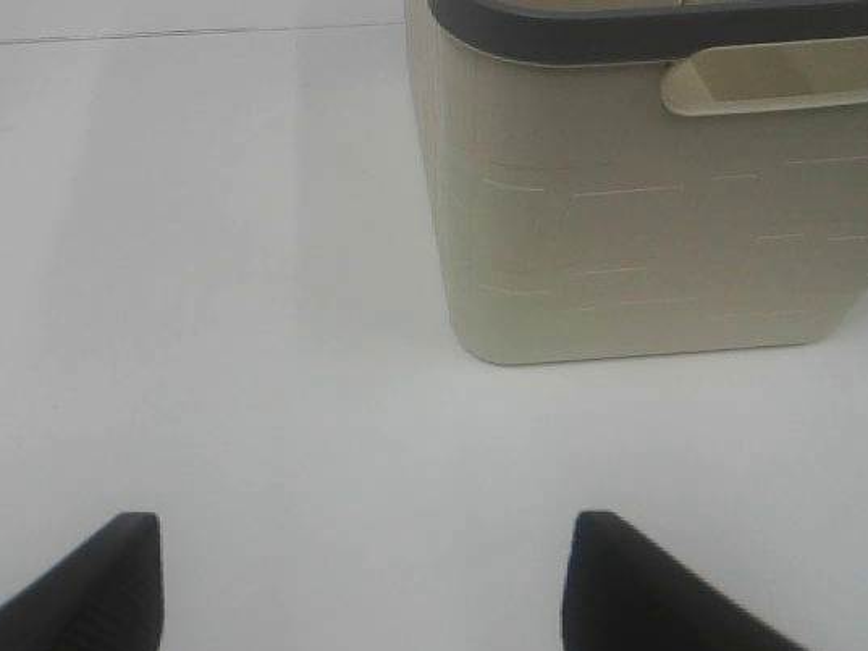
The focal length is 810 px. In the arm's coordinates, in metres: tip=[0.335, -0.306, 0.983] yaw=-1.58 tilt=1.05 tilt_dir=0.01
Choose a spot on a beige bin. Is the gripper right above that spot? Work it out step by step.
Beige bin: at (621, 226)
Where the gripper would land: below the picture
Offset right in the picture: about 0.118 m
Offset up in the picture: about 0.226 m
Picture right, in the arm's axes = (cos(yaw), sin(yaw)) = (cos(-1.58), sin(-1.58)) = (-0.009, -1.000)
Picture up, in the arm's axes = (-sin(yaw), cos(yaw)) = (1.000, -0.009)
Move = offset right * picture right + offset up * picture up = 0.118 * (-0.009, -1.000) + 0.226 * (1.000, -0.009) = (0.225, -0.120) m
New position = tip + move = (0.335, -0.306) + (0.225, -0.120) = (0.560, -0.426) m
Length of the move = sqrt(0.225^2 + (-0.120)^2) = 0.255 m
Lined up (within 0.02 m)? 0.255 >= 0.02, so no
